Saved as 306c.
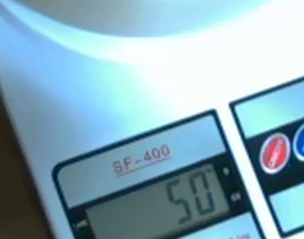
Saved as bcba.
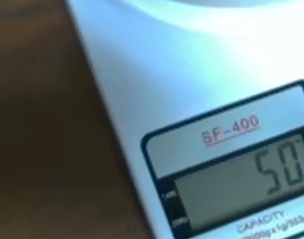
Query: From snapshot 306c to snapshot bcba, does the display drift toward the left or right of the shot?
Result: Right.
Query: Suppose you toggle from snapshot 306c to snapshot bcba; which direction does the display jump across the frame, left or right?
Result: Right.
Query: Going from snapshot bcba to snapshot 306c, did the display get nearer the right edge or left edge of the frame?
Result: Left edge.
